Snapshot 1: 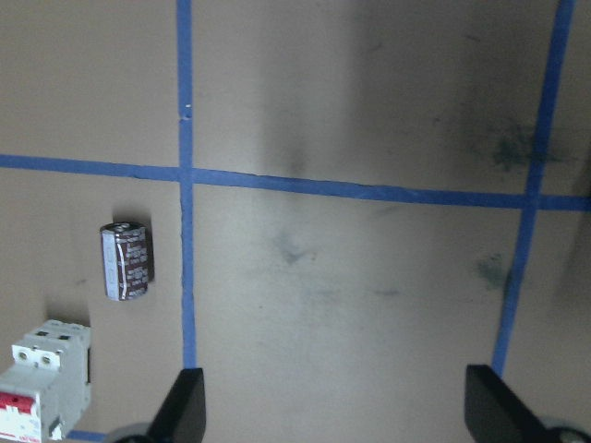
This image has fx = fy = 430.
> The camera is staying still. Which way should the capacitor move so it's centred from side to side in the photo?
Right
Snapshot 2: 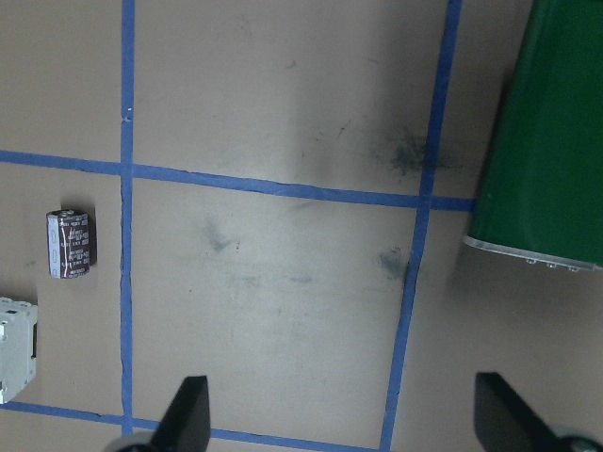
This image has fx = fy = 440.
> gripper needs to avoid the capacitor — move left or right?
Right
